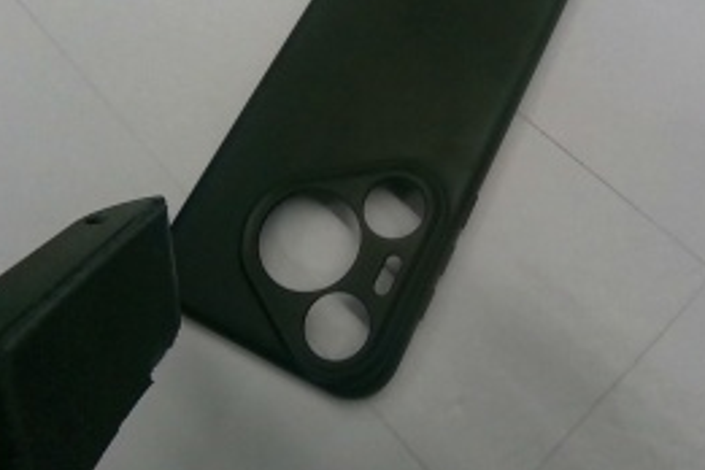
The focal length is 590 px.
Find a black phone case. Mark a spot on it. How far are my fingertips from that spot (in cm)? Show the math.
Where the fingertips would meet: at (453, 222), depth ≈ 11.2 cm
Black phone case: at (390, 90), depth ≈ 18.2 cm
Forward = object depth − fingertip depth = 18.2 − 11.2 = 7.0 cm
Right of the fingertips ≈ -1.4 cm
Down from the fingertips ≈ -3.7 cm
Distance = √(forward² + right² + down²) = √(7.0² + (-1.4)² + (-3.7)²) = 8.0 cm
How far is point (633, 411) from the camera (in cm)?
15.2
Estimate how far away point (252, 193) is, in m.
0.17
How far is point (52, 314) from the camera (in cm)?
6.3
